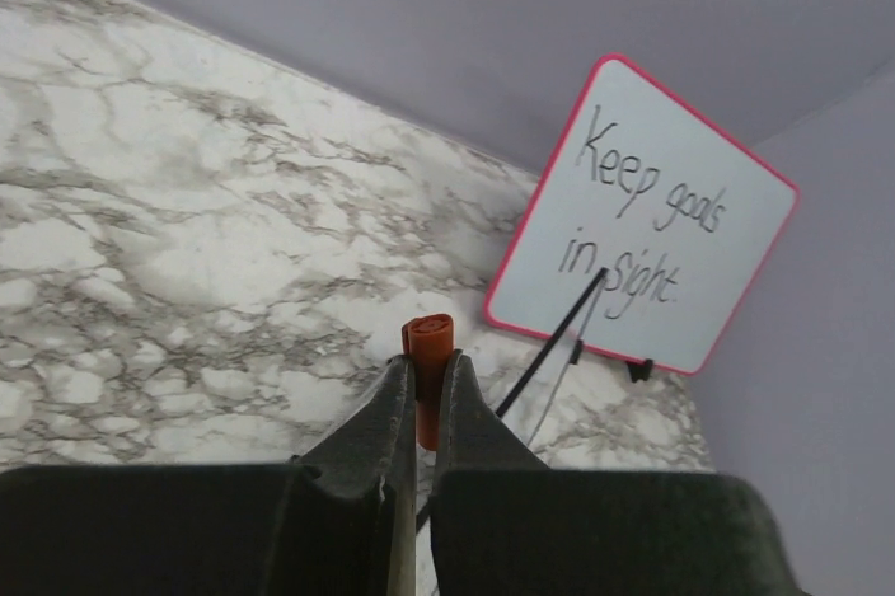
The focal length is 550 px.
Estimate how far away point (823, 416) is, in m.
0.761
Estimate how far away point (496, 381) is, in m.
0.589
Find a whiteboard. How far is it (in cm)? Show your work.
Position in the image: (660, 207)
Endpoints: (592, 350), (702, 118)
Apparent size = sqrt((702 - 592)^2 + (350 - 118)^2) = 257 px
Actual size: about 29.5 cm
Depth = focal length * actual size / apparent size = 550 * 29.5 / 257 = 63.1 cm
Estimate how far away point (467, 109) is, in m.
0.691
